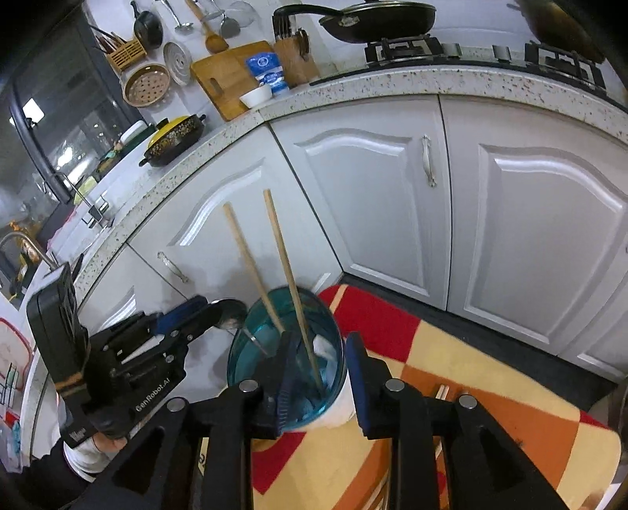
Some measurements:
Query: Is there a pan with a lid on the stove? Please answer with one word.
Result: Yes
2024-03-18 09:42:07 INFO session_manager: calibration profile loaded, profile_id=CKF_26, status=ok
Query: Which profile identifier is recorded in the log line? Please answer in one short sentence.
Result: The recorded profile identifier is CKF_26.
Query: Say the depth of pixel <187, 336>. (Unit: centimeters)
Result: about 16.5 cm
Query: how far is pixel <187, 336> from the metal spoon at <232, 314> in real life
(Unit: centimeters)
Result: about 4.7 cm
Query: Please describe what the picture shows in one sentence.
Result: The picture shows a kitchen with white cabinets and a speckled countertop, where black grippers are positioned around a teal cup containing wooden sticks, above a red, orange and yellow mat.
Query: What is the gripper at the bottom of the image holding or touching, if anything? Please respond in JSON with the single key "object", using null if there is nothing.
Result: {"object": "teal cup"}
